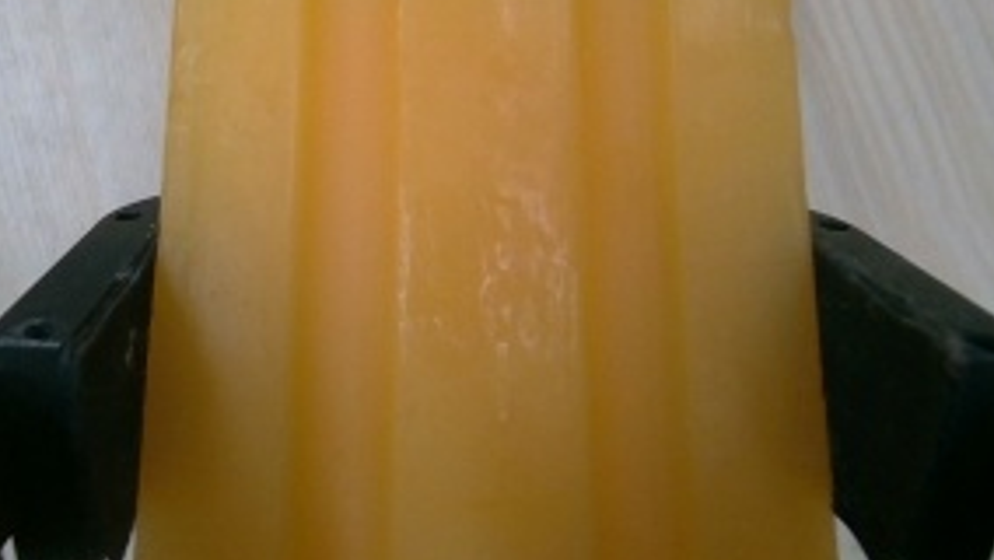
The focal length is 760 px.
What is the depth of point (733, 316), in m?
0.08
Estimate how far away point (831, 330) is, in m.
0.08
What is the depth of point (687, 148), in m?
0.08
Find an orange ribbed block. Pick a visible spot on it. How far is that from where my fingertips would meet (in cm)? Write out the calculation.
Where the fingertips would meet: at (450, 225), depth ≈ 11.2 cm
Orange ribbed block: at (488, 407), depth ≈ 7.4 cm
Forward = object depth − fingertip depth = 7.4 − 11.2 = -3.8 cm
Right of the fingertips ≈ 0.1 cm
Down from the fingertips ≈ 1.6 cm
Total distance = √(forward² + right² + down²) = √((-3.8)² + 0.1² + 1.6²) = 4.1 cm
